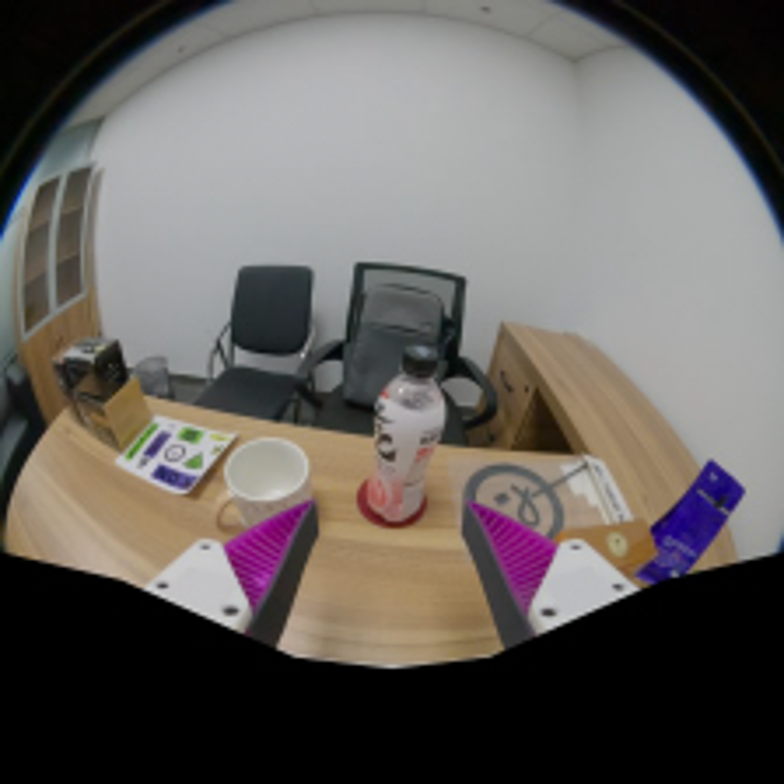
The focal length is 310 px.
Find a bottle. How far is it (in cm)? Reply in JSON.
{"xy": [411, 411], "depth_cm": 26.4}
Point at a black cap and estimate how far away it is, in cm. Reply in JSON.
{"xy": [418, 362], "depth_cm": 25.0}
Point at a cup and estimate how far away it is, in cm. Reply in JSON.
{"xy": [264, 477], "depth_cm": 33.2}
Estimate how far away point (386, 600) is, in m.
0.26
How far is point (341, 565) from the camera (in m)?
0.29
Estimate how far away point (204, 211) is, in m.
1.19
